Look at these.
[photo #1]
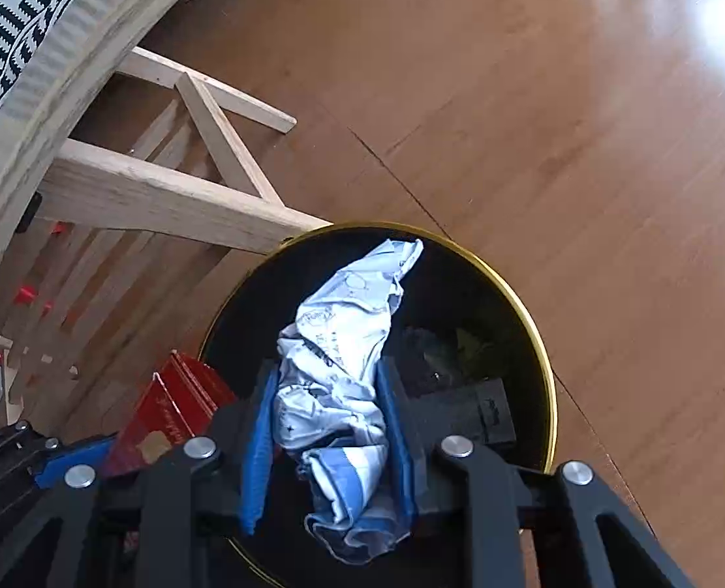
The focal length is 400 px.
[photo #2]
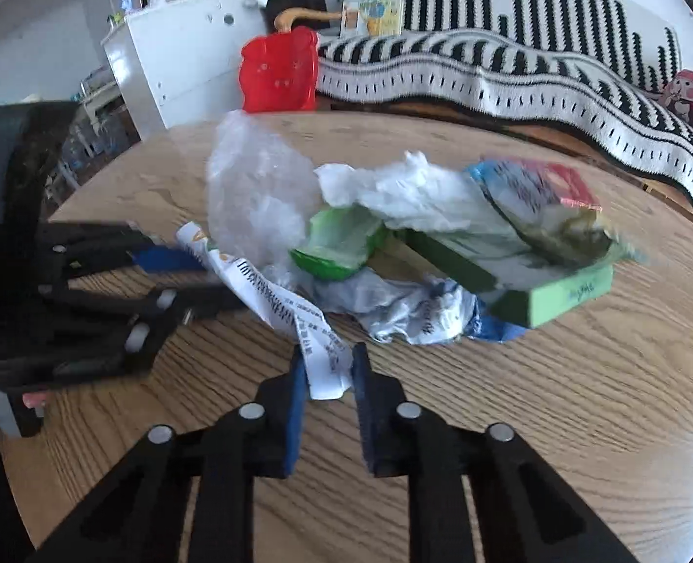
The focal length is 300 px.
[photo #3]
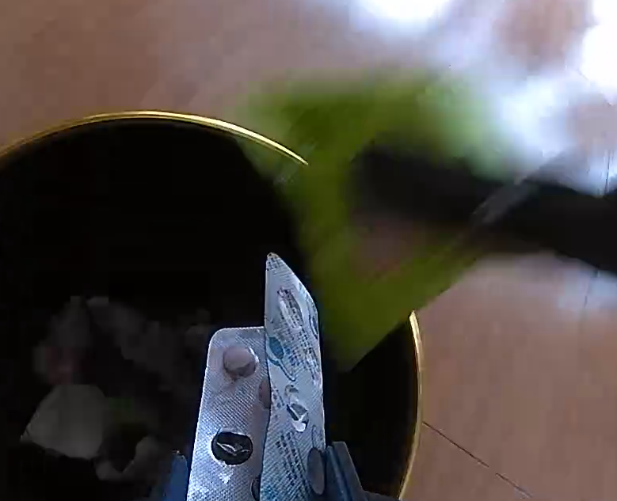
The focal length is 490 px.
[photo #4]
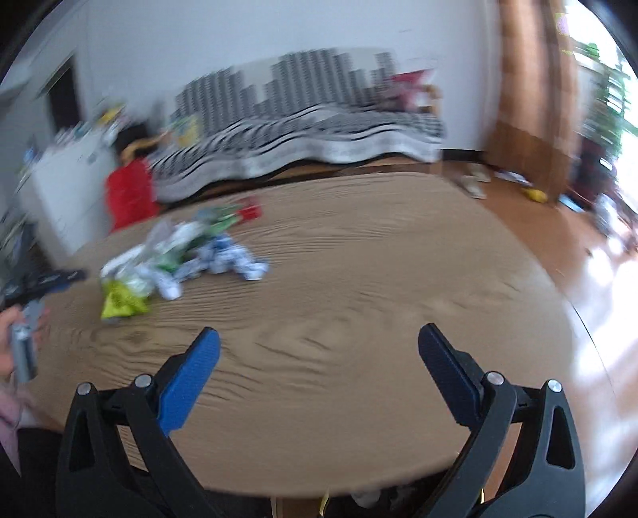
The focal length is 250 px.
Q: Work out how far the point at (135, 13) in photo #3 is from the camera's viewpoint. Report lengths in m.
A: 0.507 m
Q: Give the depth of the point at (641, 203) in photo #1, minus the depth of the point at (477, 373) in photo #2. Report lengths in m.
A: 0.274 m
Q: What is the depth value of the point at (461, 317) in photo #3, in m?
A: 0.549 m
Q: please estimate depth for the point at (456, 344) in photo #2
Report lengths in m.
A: 0.140 m
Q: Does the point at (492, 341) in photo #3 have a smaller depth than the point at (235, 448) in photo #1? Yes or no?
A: No
